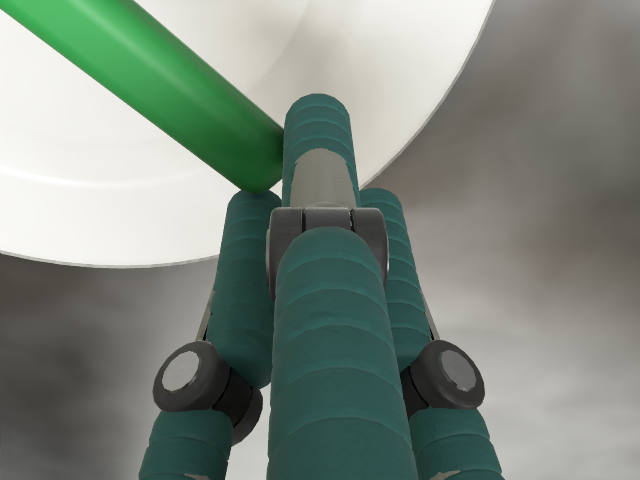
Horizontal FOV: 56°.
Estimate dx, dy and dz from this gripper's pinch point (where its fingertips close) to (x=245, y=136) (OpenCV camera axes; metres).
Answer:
(-0.014, -0.015, -0.009)

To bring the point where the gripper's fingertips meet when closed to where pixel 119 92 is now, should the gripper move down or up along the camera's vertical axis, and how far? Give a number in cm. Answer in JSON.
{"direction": "up", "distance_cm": 2.2}

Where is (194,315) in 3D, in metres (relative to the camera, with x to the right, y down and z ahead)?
(-0.059, 0.036, 0.287)

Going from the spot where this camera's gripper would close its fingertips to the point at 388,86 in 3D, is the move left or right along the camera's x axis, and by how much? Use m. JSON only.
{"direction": "right", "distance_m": 0.023}

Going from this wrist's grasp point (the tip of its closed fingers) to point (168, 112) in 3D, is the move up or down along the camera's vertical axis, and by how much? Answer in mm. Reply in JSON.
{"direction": "up", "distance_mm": 19}

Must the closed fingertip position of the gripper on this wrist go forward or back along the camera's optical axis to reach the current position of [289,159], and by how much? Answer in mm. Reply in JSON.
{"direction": "back", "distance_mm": 21}

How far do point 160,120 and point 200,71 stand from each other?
13 mm

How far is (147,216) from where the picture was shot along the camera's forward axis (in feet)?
0.75

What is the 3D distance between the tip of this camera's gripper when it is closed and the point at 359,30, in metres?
0.08

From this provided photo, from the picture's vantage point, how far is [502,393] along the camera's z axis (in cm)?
33.4

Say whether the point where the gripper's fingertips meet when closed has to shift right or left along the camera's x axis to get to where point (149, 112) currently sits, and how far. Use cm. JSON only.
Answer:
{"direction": "left", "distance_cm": 3.2}

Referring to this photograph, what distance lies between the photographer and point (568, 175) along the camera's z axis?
0.24 m

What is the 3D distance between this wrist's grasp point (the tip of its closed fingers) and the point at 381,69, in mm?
79

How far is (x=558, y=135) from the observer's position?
0.738 feet

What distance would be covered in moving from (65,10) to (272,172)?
4.8 cm

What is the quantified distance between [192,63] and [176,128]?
13 mm

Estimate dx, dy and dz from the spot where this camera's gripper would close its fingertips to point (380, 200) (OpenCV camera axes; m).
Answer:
(0.014, -0.003, 0.006)

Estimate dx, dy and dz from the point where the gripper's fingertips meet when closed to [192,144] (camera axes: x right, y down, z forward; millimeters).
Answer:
(-25, -13, -8)

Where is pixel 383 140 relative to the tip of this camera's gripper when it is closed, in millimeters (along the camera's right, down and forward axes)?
(22, -28, 76)

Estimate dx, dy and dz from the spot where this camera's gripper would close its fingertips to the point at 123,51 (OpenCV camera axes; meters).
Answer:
(-0.035, -0.028, -0.022)
